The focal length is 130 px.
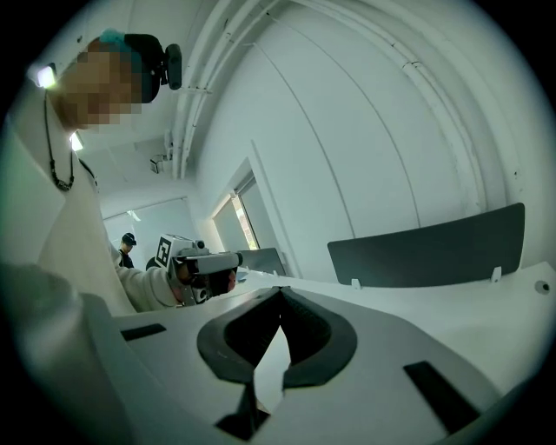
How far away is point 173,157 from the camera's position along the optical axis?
5.900 ft

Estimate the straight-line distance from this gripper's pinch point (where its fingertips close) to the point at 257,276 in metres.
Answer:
1.19

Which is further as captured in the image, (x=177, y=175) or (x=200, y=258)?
(x=177, y=175)

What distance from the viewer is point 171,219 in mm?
2296

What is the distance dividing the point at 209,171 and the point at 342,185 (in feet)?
6.32

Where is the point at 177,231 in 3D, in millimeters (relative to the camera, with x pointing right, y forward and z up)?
(-2154, 2345, -190)

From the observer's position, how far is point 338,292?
57.4 cm

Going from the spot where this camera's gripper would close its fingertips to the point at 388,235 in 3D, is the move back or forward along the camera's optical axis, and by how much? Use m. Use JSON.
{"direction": "forward", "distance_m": 0.289}

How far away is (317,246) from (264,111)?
101.1 cm

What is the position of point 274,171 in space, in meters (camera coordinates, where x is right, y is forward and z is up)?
(-0.042, 0.881, 0.357)

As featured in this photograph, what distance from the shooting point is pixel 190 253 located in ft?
0.76

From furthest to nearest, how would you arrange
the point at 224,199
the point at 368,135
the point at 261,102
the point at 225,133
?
the point at 224,199 → the point at 225,133 → the point at 261,102 → the point at 368,135

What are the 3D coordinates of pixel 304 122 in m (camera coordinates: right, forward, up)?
(0.135, 0.616, 0.557)

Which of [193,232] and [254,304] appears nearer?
[254,304]

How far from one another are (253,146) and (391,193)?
96.4 centimetres

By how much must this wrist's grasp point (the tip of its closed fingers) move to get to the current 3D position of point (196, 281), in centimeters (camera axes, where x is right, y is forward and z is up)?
(-15.8, 11.6, -6.3)

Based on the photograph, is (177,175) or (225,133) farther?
(177,175)

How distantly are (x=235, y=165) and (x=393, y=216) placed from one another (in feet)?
4.32

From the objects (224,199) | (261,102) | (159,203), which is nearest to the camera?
(261,102)

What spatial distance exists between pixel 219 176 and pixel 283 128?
3.852 feet

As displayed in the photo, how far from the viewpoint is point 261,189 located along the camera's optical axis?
99.4cm

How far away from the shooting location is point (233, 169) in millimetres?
1269

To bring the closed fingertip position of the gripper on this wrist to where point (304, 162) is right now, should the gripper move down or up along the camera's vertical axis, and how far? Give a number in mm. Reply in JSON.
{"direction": "up", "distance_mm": 396}

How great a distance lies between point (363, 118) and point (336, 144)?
173 mm

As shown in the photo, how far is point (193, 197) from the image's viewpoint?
2609 millimetres

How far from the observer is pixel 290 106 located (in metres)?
0.64

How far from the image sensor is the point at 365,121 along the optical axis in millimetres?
422
